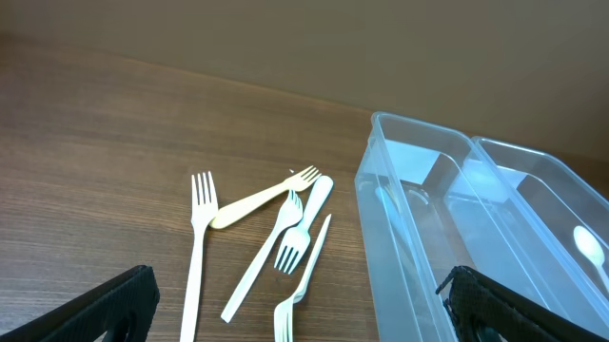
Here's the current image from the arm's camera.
1. For a person standing where the camera is and facing the same way, which hand, right or left, is farther from the white fork at (204, 200)? Answer in JSON.
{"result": "right"}
2. If the white fork at (204, 200) were turned to face away from the white spoon at (588, 246), which way would it face in the image, right or left? Answer in JSON.
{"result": "left"}
